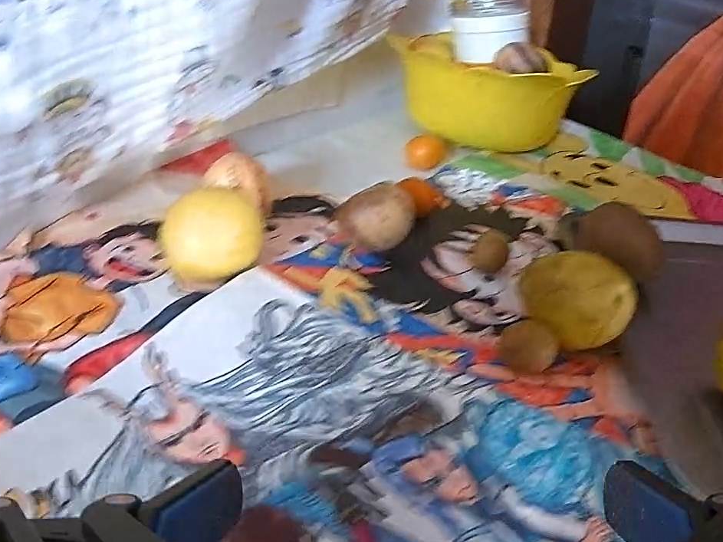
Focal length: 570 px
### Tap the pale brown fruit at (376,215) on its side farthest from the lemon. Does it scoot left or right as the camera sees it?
left

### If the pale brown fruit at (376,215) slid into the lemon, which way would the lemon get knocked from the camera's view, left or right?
left

